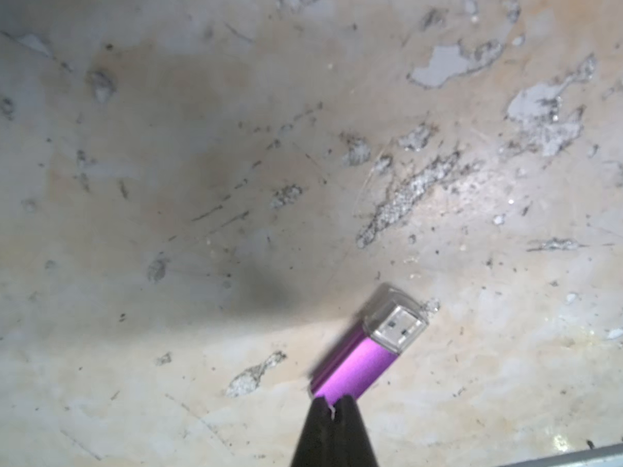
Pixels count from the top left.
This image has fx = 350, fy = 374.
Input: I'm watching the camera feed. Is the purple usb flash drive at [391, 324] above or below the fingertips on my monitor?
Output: above
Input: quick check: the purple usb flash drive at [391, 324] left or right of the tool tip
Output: right
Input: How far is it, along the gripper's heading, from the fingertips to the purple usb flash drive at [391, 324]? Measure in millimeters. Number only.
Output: 27
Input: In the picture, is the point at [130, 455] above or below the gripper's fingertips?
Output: below
